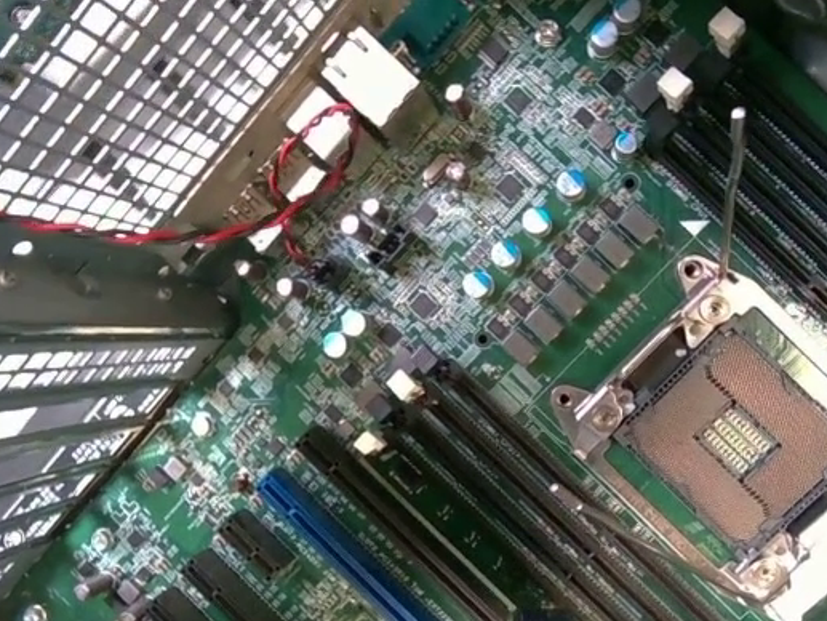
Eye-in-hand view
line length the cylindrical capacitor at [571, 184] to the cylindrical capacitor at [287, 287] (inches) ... 3.7
